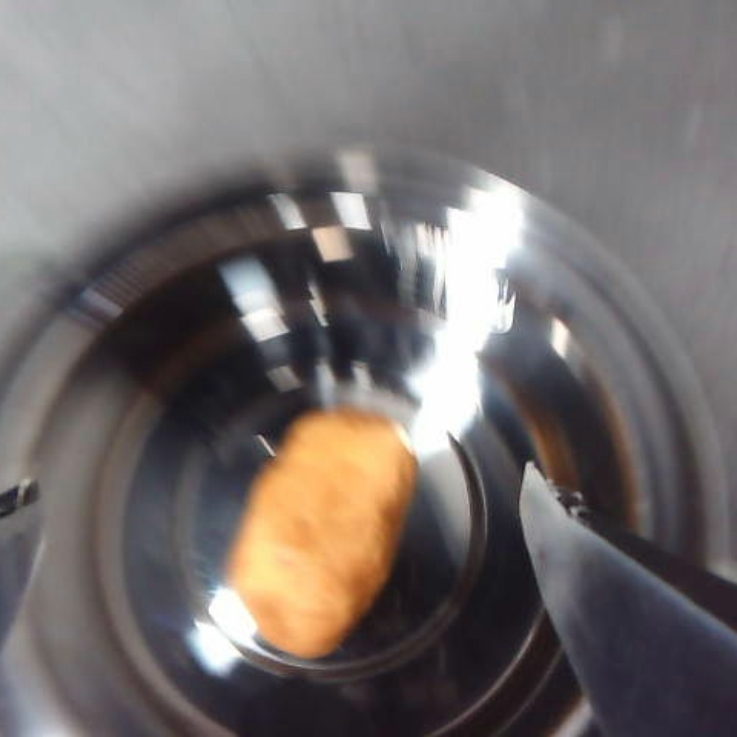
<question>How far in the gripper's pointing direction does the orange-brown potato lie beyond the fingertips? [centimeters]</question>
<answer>8.0 centimeters.</answer>
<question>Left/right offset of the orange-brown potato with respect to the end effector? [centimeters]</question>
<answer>0.8 centimeters right.</answer>
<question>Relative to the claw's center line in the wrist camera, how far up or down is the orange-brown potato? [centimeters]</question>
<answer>7.1 centimeters down.</answer>
